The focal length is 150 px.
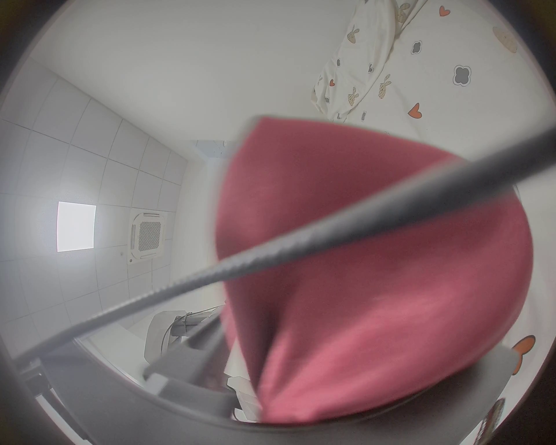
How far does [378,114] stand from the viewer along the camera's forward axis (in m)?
0.341

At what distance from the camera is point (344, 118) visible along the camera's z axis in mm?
619

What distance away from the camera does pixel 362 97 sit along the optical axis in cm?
43.1

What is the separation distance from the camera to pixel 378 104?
13.22 inches
